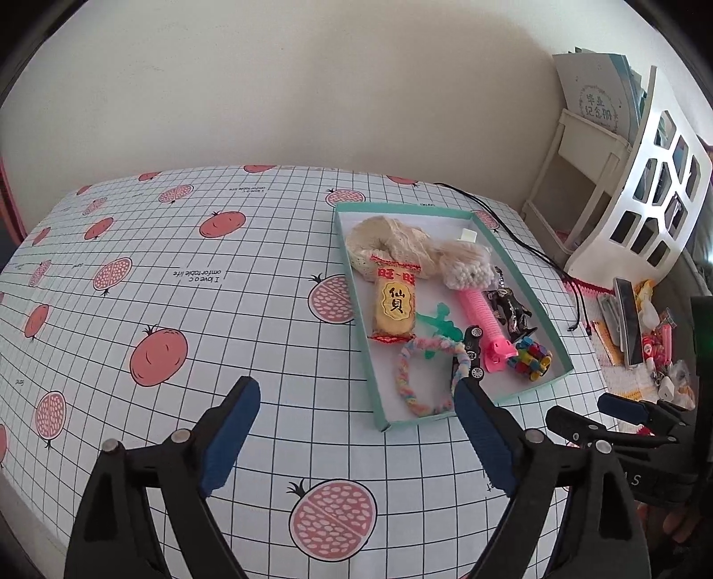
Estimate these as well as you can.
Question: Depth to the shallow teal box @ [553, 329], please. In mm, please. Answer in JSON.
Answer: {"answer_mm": 258}

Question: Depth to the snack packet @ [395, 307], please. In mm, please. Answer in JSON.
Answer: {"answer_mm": 249}

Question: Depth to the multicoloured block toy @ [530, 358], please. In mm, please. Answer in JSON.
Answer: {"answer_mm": 232}

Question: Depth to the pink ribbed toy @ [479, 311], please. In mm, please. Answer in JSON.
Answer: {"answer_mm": 272}

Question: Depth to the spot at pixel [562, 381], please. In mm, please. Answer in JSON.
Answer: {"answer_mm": 245}

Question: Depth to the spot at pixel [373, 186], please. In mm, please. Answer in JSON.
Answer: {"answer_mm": 464}

